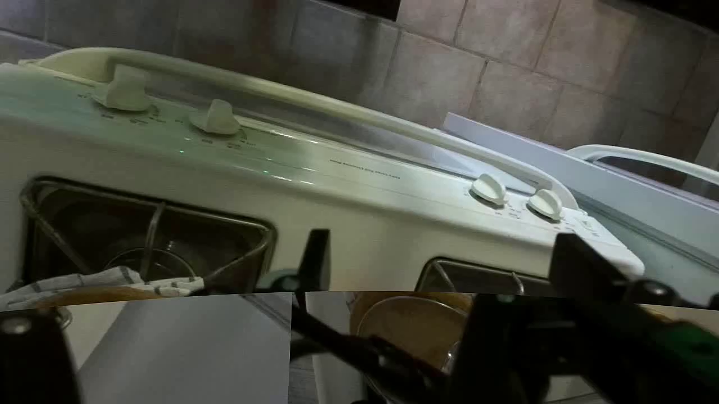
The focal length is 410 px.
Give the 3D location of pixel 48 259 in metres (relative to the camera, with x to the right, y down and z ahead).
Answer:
(-0.299, 0.053, 0.393)

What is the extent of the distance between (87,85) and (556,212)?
555mm

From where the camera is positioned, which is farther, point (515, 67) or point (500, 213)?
point (515, 67)

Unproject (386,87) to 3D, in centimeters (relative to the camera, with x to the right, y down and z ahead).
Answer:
(6.9, -33.9, 119.8)

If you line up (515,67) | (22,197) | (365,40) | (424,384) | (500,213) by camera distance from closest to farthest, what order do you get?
(424,384) < (22,197) < (500,213) < (365,40) < (515,67)

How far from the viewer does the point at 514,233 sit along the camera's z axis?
0.472m

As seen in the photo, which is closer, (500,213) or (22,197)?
(22,197)

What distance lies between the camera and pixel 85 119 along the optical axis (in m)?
0.377

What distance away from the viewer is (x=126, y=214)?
0.392m

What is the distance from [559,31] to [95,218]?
134.0 centimetres

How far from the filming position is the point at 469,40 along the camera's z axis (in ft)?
3.974

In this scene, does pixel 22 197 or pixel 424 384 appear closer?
pixel 424 384

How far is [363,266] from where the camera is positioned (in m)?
0.454

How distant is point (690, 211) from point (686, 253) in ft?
0.170

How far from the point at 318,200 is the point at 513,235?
0.747 ft

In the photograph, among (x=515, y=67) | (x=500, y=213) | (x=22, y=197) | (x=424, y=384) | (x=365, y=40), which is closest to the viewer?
(x=424, y=384)

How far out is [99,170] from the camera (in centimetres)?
37.3

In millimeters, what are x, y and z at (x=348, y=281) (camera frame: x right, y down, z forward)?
(-15, 87, 458)

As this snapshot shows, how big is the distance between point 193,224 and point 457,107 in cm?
102.2

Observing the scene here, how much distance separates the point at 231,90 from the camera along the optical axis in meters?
0.492

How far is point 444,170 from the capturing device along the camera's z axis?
1.754 ft

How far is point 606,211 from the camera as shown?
0.615m

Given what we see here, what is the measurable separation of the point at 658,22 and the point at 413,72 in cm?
82.0
